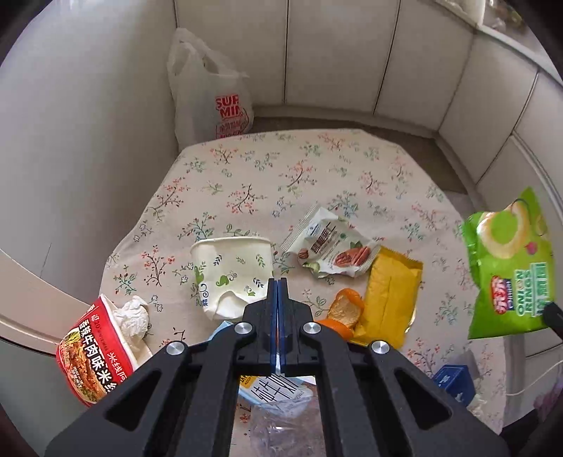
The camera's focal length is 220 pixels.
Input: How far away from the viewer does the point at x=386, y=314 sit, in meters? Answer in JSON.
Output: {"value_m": 0.20}
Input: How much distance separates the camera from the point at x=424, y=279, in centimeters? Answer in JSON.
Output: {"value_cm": 24}
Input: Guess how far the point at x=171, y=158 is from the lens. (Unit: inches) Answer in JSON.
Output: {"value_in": 26}
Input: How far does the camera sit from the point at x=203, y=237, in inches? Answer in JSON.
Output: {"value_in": 11}
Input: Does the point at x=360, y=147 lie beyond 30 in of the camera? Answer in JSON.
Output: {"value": false}
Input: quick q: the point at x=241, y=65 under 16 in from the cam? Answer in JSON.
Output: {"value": false}
